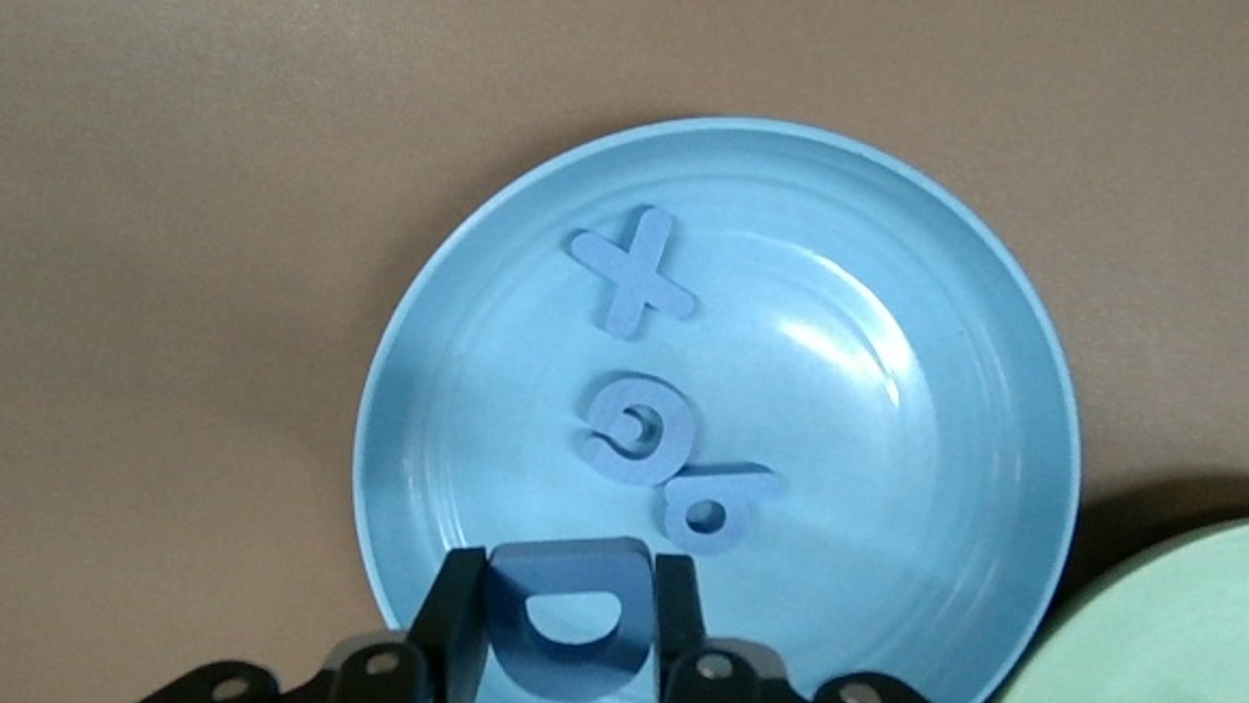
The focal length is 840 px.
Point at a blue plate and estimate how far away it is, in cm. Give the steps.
Location: (865, 351)
Edges: (384, 337), (1077, 456)
Span in the image = sqrt((1077 - 384)**2 + (456 - 337)**2) = 703 px
Physical span ~ 18.7 cm
Depth = focal length * physical span / span in the image = 840 * 18.7 / 703 = 22.3 cm
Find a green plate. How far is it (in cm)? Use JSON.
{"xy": [1189, 633], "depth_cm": 25.4}
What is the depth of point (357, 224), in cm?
23.9
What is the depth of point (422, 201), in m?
0.239
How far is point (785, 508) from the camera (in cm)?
24.8
